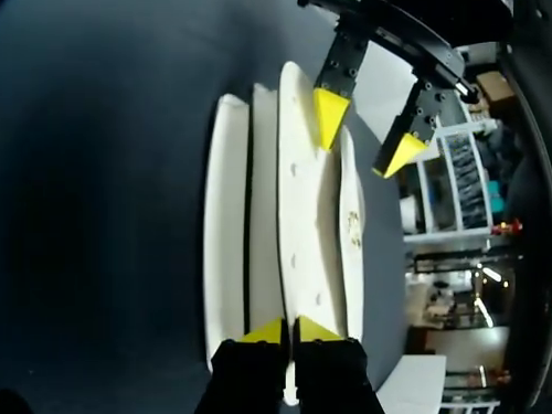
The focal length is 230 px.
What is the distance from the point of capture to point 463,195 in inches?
73.59

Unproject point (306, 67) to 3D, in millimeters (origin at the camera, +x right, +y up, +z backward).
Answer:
(40, 201, -292)

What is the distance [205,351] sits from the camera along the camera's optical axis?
122 mm

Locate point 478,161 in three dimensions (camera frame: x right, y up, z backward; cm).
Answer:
(214.0, 55.4, -177.4)

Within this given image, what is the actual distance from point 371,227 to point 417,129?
26.1cm

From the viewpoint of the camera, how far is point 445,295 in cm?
280.1

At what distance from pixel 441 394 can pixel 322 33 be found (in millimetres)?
791

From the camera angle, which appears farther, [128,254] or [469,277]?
[469,277]

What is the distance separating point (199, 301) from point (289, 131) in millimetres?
112

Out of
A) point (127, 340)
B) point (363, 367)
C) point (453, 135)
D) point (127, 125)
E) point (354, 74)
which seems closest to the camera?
point (363, 367)

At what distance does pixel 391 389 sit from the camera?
1.124ft

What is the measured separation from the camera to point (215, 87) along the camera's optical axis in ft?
0.537

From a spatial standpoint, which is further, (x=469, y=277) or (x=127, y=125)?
(x=469, y=277)

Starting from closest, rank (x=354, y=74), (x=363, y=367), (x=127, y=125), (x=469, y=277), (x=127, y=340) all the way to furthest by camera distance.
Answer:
(x=363, y=367), (x=127, y=340), (x=127, y=125), (x=354, y=74), (x=469, y=277)

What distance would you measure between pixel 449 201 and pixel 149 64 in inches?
109.06

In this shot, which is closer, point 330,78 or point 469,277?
point 330,78

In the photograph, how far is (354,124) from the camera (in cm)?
40.0

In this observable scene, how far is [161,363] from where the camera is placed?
9.8cm

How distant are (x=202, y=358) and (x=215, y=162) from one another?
0.411 feet

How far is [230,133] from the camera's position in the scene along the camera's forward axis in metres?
0.160

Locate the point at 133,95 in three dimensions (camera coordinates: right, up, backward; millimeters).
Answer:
(-87, 70, -112)

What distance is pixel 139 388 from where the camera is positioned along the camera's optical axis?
0.082 meters

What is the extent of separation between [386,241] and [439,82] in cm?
38.5
